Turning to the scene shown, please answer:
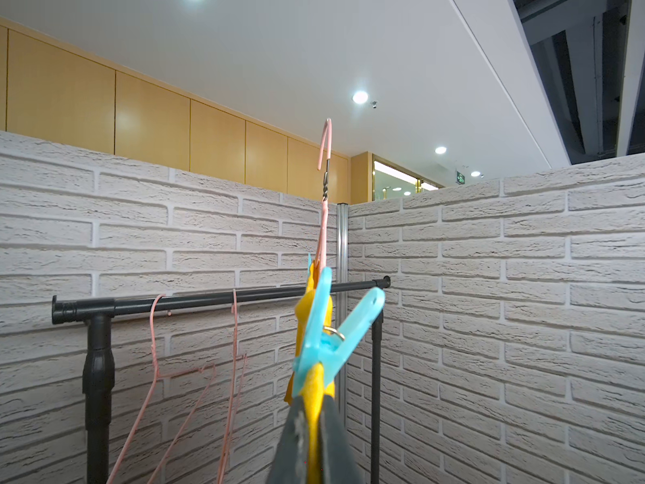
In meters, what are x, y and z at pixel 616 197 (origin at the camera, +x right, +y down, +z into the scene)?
(0.568, -0.081, 0.546)

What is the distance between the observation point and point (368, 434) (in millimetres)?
927

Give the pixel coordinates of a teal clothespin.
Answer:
(313, 346)

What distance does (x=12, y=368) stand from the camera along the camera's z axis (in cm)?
43.9

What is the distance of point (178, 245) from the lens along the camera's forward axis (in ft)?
2.03

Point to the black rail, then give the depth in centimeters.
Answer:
(205, 299), 41.3 centimeters

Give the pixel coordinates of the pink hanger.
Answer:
(325, 142)

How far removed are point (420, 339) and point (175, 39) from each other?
2.12 meters

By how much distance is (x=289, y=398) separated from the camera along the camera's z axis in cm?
12.3

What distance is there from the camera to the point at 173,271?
2.010 ft

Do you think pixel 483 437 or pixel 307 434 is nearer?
pixel 307 434

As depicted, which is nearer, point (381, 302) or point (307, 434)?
point (307, 434)

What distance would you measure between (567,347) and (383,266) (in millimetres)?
475

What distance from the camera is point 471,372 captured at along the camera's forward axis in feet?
2.36

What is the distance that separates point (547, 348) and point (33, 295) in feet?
3.38

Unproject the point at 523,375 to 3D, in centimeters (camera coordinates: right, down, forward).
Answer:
(46.9, 29.4, 64.3)

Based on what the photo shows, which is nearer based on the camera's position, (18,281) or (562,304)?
(18,281)

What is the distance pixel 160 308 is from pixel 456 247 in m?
0.71

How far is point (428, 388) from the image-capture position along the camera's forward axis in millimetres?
796

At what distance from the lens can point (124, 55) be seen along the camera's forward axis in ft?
6.00
